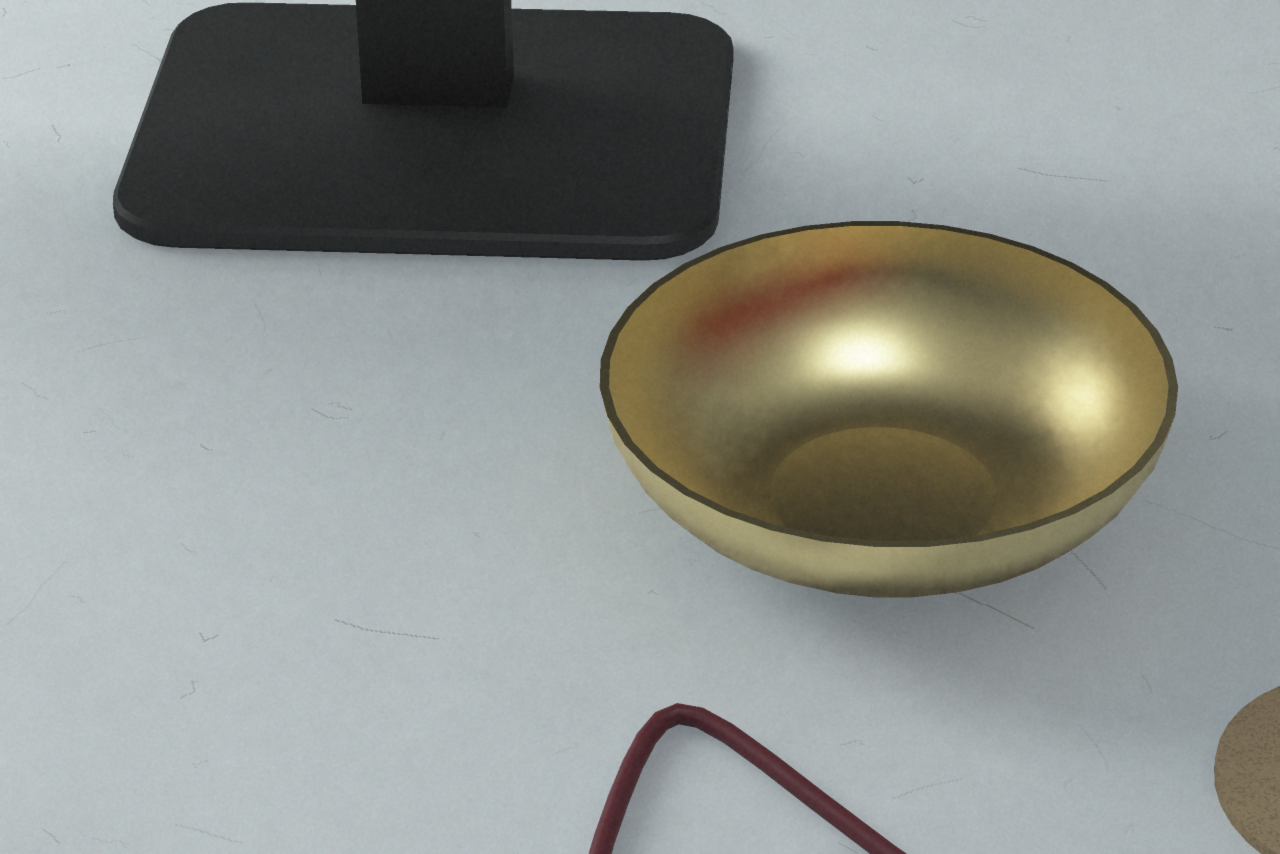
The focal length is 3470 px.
I'd like to know how much farther the monitor near column 433, row 131 is than the point at column 208, row 679 from where the camera is. Answer: Around 0.25 metres.
From where the camera sits, does the point at column 126, row 85 lie nearer than the bowl near column 887, row 404? Return a boolean. Answer: False
Estimate depth: the point at column 263, row 47. Answer: Around 1.35 metres.
